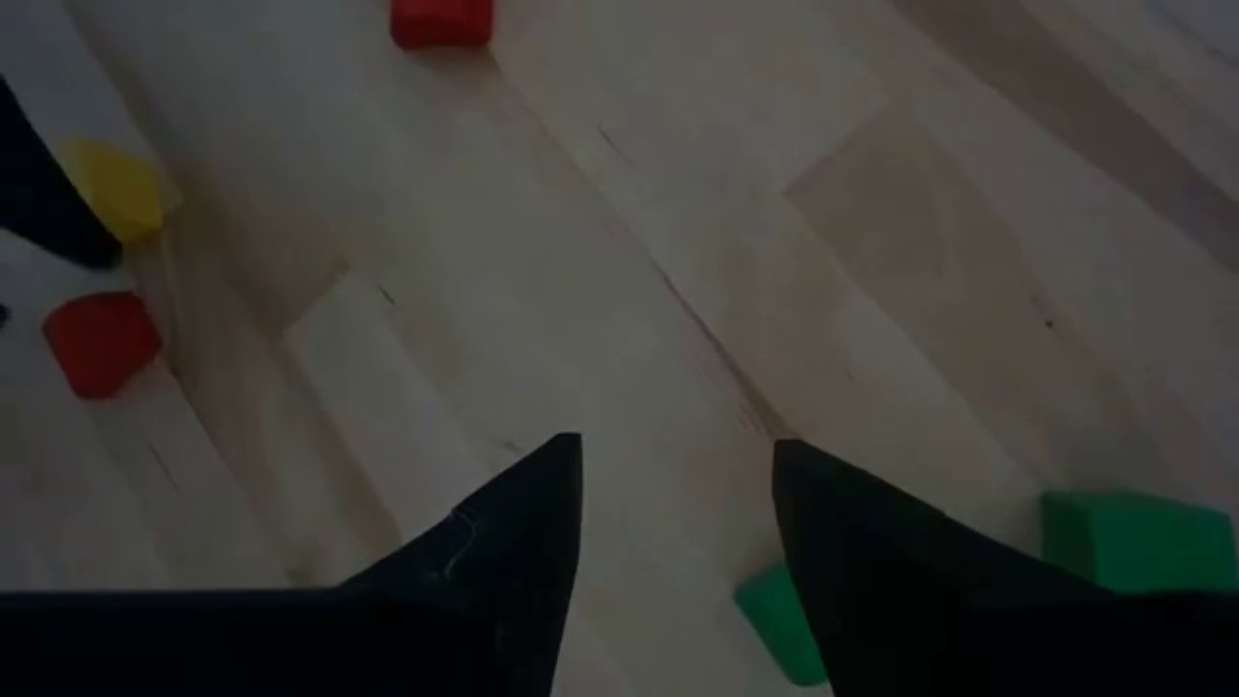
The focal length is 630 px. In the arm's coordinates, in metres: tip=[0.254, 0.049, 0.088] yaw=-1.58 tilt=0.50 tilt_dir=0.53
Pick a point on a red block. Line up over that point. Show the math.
Red block: pixel (101, 332)
Spot straight below the gripper: (740, 427)
Error right in the picture ≈ -0.249 m
Error up in the picture ≈ 0.034 m
Picture right, in the arm's axes = (cos(yaw), sin(yaw)) = (cos(-1.58), sin(-1.58)) = (-0.009, -1.000)
Picture up, in the arm's axes = (-sin(yaw), cos(yaw)) = (1.000, -0.009)
Move = error right × picture right + error up × picture up = -0.249 × (-0.009, -1.000) + 0.034 × (1.000, -0.009) = (0.036, 0.249) m
Goal = tip + move = (0.254, 0.049) + (0.036, 0.249) = (0.290, 0.298) m
Distance to move = √(0.036² + 0.249²) = 0.252 m
Lined up before moving (within 0.02 m)? 0.252 ≥ 0.02, so no
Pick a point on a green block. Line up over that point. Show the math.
Green block: pixel (767, 599)
Spot straight below the gripper: (740, 427)
Error right in the picture ≈ 0.009 m
Error up in the picture ≈ -0.050 m
Picture right, in the arm's axes = (cos(yaw), sin(yaw)) = (cos(-1.58), sin(-1.58)) = (-0.009, -1.000)
Picture up, in the arm's axes = (-sin(yaw), cos(yaw)) = (1.000, -0.009)
Move = error right × picture right + error up × picture up = 0.009 × (-0.009, -1.000) + (-0.050) × (1.000, -0.009) = (-0.050, -0.009) m
Goal = tip + move = (0.254, 0.049) + (-0.050, -0.009) = (0.204, 0.040) m
Distance to move = √((-0.050)² + (-0.009)²) = 0.051 m
Lined up before moving (within 0.02 m)? 0.051 ≥ 0.02, so no
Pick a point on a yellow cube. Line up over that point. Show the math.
Yellow cube: pixel (113, 181)
Spot straight below the gripper: (740, 427)
Error right in the picture ≈ -0.245 m
Error up in the picture ≈ 0.095 m
Picture right, in the arm's axes = (cos(yaw), sin(yaw)) = (cos(-1.58), sin(-1.58)) = (-0.009, -1.000)
Picture up, in the arm's axes = (-sin(yaw), cos(yaw)) = (1.000, -0.009)
Move = error right × picture right + error up × picture up = -0.245 × (-0.009, -1.000) + 0.095 × (1.000, -0.009) = (0.097, 0.244) m
Goal = tip + move = (0.254, 0.049) + (0.097, 0.244) = (0.351, 0.293) m
Distance to move = √(0.097² + 0.244²) = 0.263 m
Lined up before moving (within 0.02 m)? 0.263 ≥ 0.02, so no
